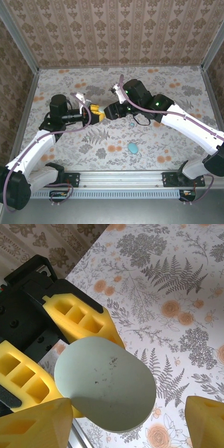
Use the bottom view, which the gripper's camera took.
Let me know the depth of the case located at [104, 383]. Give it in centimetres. The camera is 9.2 centimetres from the case located at [104, 383].
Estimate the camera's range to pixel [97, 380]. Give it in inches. It's roughly 3.7 inches from the lens.
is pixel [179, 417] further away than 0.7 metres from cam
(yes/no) no
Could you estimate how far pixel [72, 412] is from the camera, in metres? Somewhere near 0.095 metres.
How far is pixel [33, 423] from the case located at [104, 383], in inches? Looks like 1.4 inches.
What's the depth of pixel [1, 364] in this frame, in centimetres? It's about 10.9 centimetres away.
